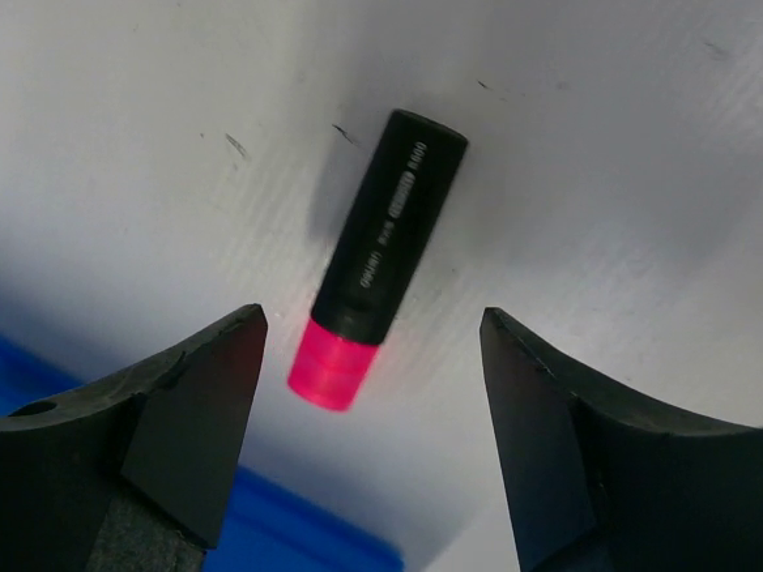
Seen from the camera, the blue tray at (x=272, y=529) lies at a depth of 0.210 m.
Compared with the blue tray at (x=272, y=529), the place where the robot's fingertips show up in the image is higher.
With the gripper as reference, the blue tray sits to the left.
